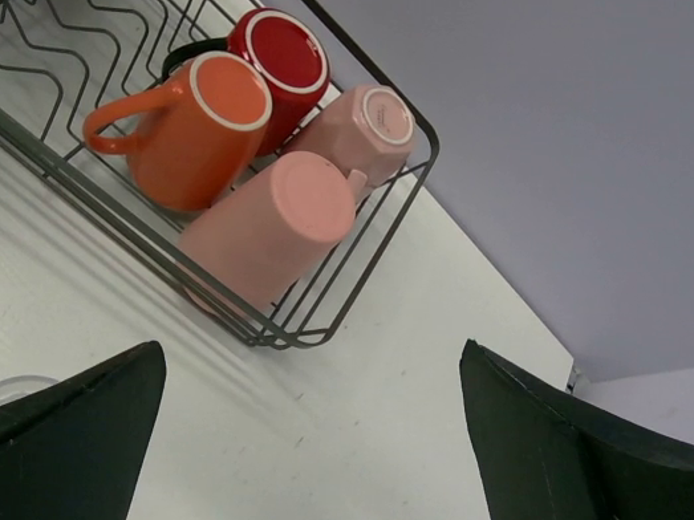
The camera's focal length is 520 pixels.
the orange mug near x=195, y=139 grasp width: 77 mm.
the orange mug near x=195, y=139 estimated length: 115 mm.
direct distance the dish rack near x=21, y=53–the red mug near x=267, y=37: 189 mm.
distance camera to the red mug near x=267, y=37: 387 mm.
